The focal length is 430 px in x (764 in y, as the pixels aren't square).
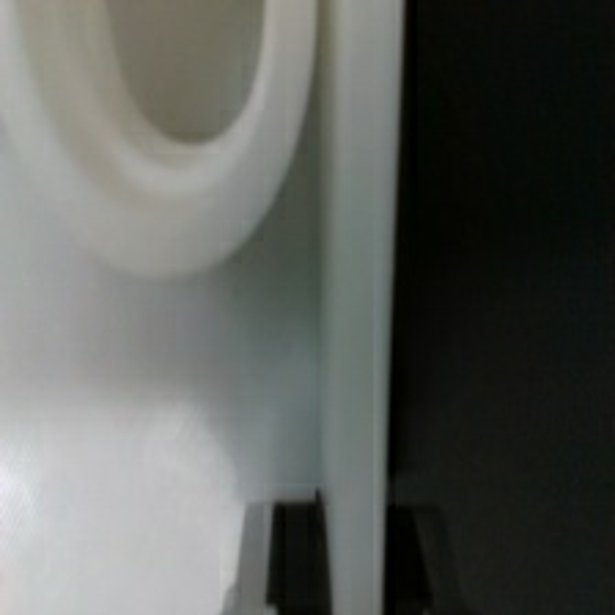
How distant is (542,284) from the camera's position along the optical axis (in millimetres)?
103

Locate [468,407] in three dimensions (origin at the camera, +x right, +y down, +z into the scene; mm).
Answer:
(39, 15, 108)

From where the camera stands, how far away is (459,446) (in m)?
0.11

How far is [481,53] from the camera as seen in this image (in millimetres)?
92

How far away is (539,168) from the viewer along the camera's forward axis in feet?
0.32

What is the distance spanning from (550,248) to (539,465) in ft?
0.11

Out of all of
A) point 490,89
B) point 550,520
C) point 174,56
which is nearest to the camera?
point 174,56

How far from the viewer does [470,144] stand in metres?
0.10

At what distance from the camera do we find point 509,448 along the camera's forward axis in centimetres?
11.1

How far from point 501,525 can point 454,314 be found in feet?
0.12

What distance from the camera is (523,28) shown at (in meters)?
0.09

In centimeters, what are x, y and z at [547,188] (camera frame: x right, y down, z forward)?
(5.3, -1.5, 9.8)

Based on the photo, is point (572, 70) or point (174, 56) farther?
point (572, 70)

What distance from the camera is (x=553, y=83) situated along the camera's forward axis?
0.09m

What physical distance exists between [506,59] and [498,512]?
64 millimetres

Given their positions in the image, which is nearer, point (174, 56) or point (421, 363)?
point (174, 56)
